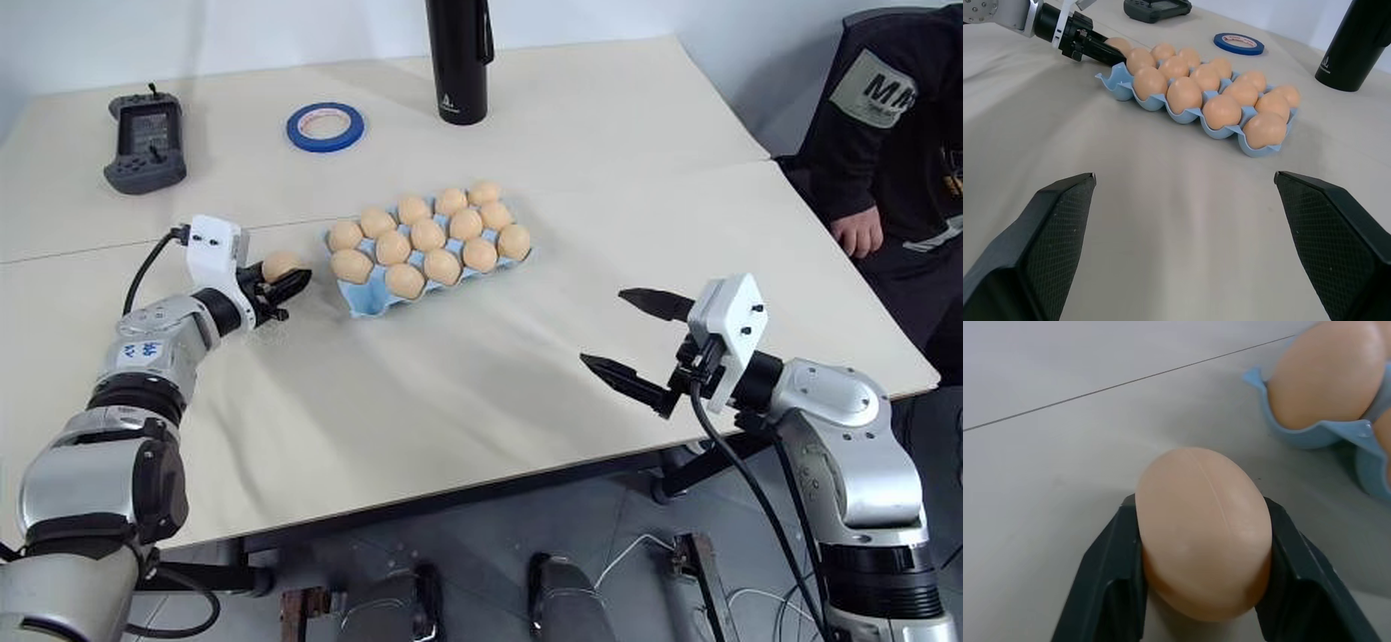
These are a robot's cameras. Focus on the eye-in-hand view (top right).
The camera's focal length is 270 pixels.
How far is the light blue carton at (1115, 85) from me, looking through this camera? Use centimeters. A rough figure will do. 34 centimeters
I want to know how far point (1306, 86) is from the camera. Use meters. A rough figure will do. 0.47 meters
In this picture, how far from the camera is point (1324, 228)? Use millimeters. 72 millimeters
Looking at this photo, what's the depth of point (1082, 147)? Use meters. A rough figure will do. 0.27 meters
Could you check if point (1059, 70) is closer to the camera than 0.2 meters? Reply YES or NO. NO
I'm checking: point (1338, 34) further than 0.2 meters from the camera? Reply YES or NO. YES
